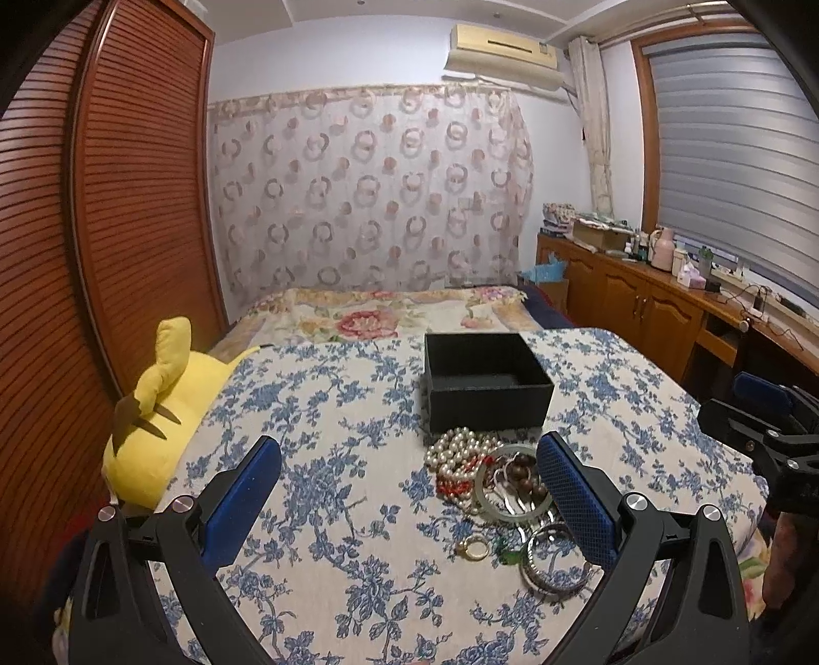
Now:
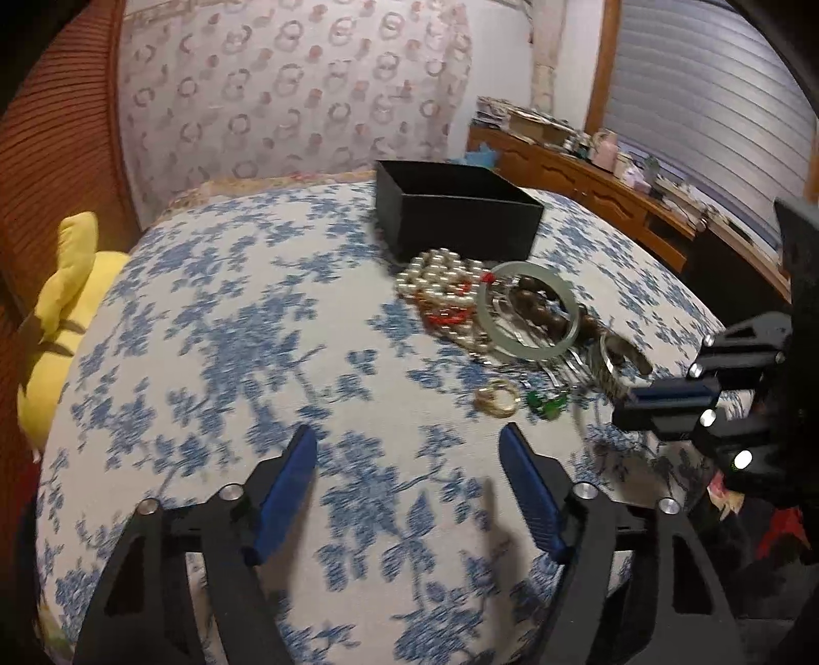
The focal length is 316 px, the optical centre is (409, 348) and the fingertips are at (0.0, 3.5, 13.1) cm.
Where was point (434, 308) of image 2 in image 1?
[445, 480]
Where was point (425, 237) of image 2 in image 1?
[454, 413]
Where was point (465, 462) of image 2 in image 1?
[437, 585]
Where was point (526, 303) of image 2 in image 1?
[517, 477]
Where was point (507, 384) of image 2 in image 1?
[484, 539]
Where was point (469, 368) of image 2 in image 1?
[460, 525]
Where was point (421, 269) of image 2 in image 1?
[444, 446]
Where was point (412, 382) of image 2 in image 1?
[418, 531]
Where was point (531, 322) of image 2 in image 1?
[519, 489]
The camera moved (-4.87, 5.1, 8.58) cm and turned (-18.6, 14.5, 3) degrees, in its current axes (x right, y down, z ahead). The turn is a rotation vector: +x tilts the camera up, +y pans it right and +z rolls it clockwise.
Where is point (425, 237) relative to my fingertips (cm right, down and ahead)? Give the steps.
Same point in image 1: (454, 413)
Lens distortion: too large to triangulate
Estimated depth ≈ 23.3 cm
Right of the camera ≈ 1.2 cm
Down from the camera ≈ -8.5 cm
From the fingertips = (right, down, depth) - fingertips = (1.2, -8.5, 23.3) - (0.0, 3.5, 13.1) = (1.2, -12.0, 10.2) cm
Would closing now pinch that exact spot? no
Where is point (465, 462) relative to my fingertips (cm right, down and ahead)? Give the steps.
Same point in image 1: (437, 585)
Lens distortion: too large to triangulate
Estimated depth ≈ 13.4 cm
Right of the camera ≈ 2.5 cm
Down from the camera ≈ 5.1 cm
From the fingertips = (right, down, depth) - fingertips = (2.5, 5.1, 13.4) - (0.0, 3.5, 13.1) = (2.5, 1.6, 0.3) cm
Would closing now pinch that exact spot? maybe
